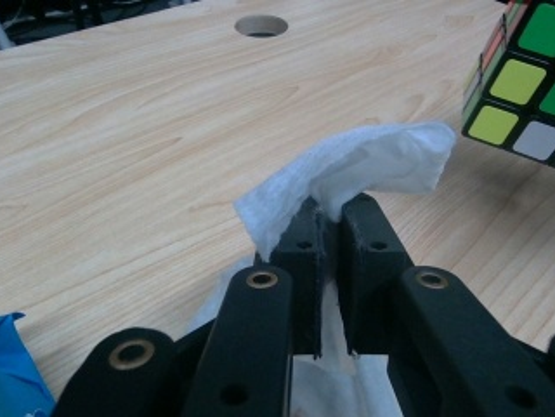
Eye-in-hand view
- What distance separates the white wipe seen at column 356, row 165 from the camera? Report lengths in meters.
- approximately 0.09 meters
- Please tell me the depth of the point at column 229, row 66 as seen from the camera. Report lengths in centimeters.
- approximately 30 centimeters
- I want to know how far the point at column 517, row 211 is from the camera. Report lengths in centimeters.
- approximately 20 centimeters
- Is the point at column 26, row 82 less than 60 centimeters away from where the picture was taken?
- yes
